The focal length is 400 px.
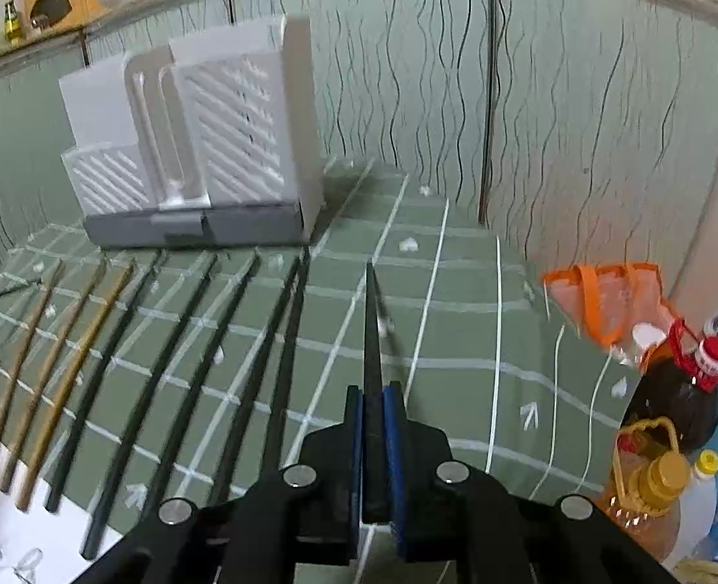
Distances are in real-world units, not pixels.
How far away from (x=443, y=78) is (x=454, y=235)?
37.8cm

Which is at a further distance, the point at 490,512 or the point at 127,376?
the point at 127,376

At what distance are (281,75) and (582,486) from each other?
343 millimetres

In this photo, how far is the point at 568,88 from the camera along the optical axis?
1.631 feet

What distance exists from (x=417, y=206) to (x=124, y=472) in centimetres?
32.9

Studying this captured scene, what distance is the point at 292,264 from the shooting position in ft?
1.01

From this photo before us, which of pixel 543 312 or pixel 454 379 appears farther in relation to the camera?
pixel 543 312

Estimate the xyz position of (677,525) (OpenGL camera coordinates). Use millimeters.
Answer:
(353, -257, -280)

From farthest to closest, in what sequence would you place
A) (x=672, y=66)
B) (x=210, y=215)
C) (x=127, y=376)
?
(x=672, y=66) → (x=210, y=215) → (x=127, y=376)

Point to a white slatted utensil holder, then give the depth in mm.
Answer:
[191, 147], 287 mm

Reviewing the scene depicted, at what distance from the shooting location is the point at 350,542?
0.07 m

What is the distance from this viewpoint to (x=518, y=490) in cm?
18.1

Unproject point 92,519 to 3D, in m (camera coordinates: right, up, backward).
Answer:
(-0.143, -0.120, -0.152)

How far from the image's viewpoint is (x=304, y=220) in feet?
1.05

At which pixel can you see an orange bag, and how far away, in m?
[607,297], 0.554 m

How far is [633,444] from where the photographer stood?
370mm

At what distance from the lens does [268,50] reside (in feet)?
0.76

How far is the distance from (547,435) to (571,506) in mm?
155

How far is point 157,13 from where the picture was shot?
59.4cm

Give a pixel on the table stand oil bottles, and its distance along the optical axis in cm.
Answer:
[653,472], 26.7 cm
